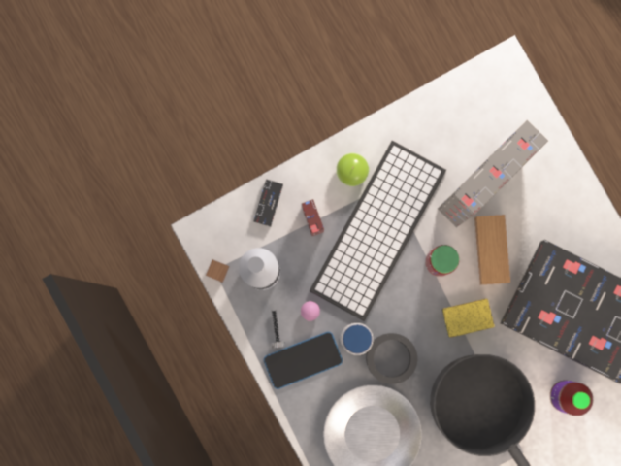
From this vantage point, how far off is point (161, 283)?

approx. 3.40 m

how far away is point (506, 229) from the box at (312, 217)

approx. 0.40 m

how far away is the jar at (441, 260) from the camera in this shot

approx. 2.58 m

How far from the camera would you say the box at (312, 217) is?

approx. 2.62 m

